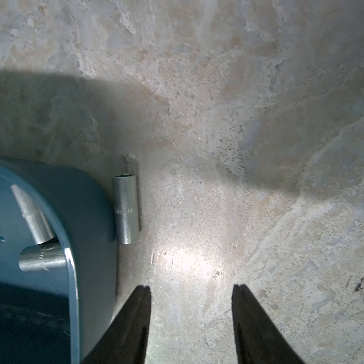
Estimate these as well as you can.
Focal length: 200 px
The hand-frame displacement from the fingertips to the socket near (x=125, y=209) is 0.04 m to the left, 0.01 m up and 0.06 m forward.
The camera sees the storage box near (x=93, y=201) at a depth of 0.13 m.
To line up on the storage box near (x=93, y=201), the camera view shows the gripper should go up.
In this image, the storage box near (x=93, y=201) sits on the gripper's left.
